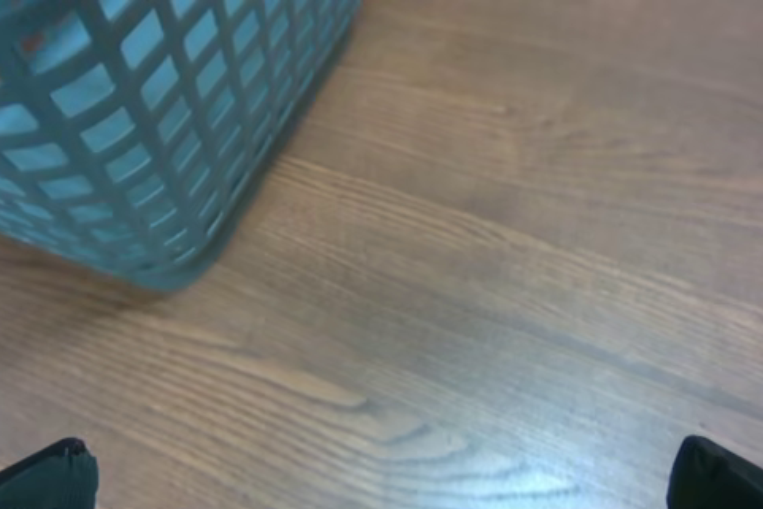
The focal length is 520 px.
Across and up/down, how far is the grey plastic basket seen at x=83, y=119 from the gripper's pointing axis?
113 mm to the left, 43 mm up

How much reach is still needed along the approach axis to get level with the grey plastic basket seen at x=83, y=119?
140 mm

